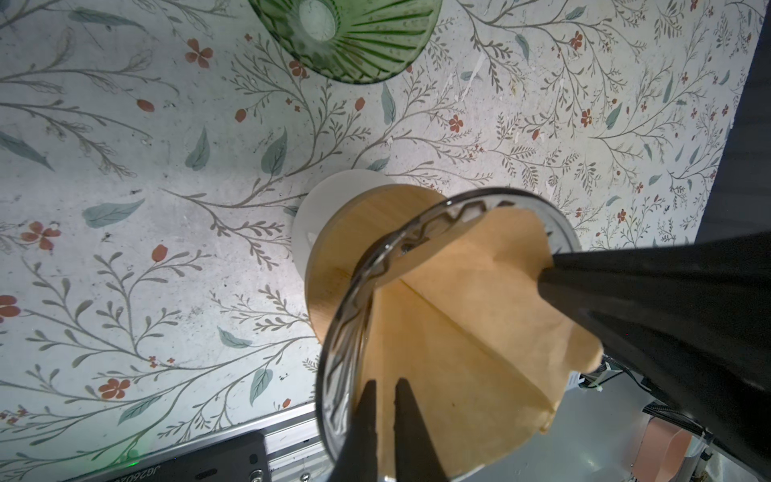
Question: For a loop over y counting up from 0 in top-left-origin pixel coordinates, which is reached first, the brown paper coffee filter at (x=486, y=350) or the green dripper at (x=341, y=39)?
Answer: the green dripper

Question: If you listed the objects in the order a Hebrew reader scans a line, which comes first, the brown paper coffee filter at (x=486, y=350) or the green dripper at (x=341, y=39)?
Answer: the brown paper coffee filter

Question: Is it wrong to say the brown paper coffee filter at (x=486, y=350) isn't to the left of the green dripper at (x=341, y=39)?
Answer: no

